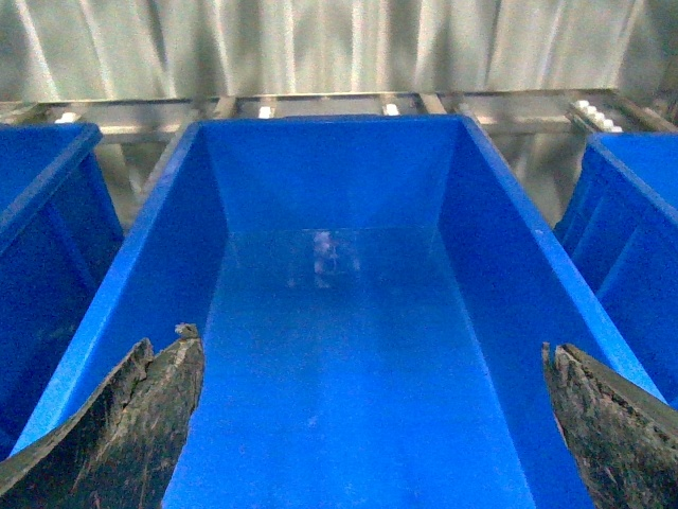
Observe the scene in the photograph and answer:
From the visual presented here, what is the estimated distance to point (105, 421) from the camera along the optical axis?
2.81 inches

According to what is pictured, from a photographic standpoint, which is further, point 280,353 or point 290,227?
point 290,227

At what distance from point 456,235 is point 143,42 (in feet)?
3.120

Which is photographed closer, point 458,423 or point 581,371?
point 581,371

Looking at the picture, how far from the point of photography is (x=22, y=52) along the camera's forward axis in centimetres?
103.5

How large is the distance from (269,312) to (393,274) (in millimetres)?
177

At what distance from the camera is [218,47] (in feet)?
3.476

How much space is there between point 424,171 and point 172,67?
2.671 feet

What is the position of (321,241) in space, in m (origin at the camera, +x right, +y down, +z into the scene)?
(-0.027, -0.028, 0.641)

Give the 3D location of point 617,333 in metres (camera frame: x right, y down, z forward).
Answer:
(0.178, 0.047, 0.268)

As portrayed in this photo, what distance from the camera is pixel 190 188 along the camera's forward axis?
0.477 metres

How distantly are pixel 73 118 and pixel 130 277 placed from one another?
0.952 metres

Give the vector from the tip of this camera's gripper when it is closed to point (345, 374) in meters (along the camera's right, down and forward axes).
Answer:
(-0.001, 0.100, 0.348)

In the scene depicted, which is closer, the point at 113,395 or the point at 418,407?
the point at 113,395

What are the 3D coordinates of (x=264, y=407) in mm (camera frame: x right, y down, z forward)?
(-74, 147, 417)

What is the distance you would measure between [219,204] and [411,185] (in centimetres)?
27.7

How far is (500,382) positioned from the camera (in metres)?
0.417

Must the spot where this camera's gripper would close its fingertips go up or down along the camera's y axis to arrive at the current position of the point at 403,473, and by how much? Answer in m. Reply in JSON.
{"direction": "down", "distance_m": 0.164}

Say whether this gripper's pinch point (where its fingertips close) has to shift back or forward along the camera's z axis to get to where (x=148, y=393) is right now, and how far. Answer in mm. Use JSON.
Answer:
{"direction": "back", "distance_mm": 21}

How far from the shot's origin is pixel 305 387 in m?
0.436

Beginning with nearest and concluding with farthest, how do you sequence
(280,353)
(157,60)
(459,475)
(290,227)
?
(459,475) < (280,353) < (290,227) < (157,60)

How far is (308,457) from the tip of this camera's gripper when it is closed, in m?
0.319

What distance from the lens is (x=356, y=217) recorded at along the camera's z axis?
63.9 cm

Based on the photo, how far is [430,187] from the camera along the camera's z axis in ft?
2.016

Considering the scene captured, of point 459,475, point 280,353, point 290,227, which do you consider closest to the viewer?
point 459,475

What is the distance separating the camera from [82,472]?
0.210 ft

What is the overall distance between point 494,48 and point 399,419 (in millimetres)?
1041
